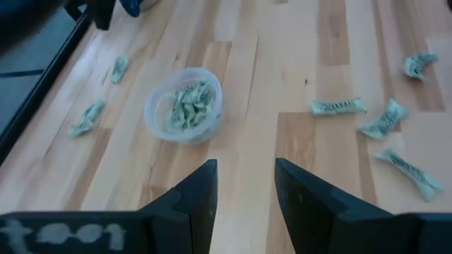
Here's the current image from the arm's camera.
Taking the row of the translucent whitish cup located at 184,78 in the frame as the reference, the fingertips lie below it.
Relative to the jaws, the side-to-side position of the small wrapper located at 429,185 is 179 mm to the right.
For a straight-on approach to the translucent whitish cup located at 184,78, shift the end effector 70 mm to the left and 14 mm up.
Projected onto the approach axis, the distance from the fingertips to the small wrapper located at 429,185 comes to 86 mm.
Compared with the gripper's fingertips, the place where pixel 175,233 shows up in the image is lower.
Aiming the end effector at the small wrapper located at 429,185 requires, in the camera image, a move down.
